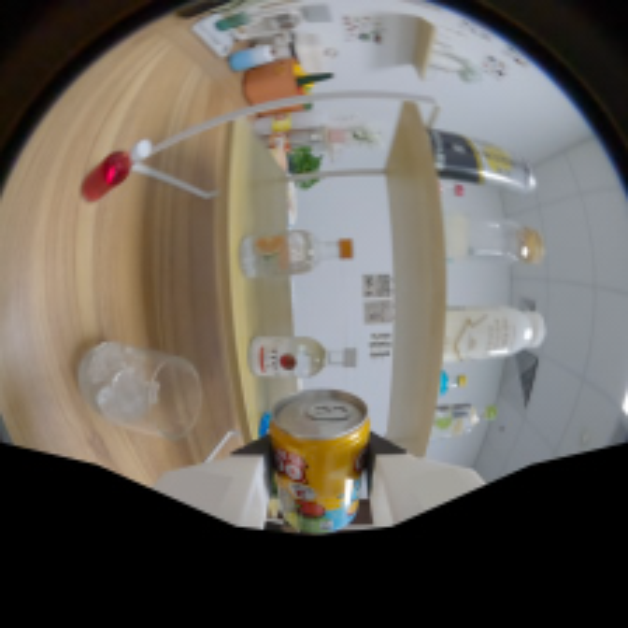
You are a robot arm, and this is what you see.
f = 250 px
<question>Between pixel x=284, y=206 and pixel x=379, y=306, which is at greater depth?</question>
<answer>pixel x=379, y=306</answer>
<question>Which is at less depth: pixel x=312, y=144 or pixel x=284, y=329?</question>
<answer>pixel x=284, y=329</answer>
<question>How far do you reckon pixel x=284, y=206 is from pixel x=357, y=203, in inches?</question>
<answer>68.3 inches</answer>
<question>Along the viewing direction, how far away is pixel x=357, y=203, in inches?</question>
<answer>73.0 inches</answer>
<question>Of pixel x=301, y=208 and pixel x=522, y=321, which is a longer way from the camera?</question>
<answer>pixel x=301, y=208</answer>
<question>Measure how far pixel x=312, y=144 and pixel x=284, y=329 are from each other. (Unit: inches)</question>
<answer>21.6 inches</answer>
